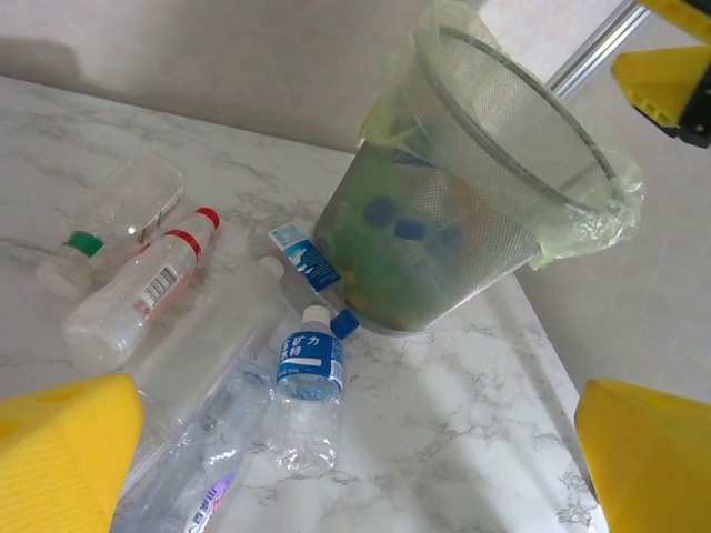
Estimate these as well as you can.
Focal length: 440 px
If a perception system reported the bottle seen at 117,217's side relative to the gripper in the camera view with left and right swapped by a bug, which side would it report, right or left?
right
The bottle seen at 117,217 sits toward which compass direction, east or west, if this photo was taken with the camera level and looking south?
east
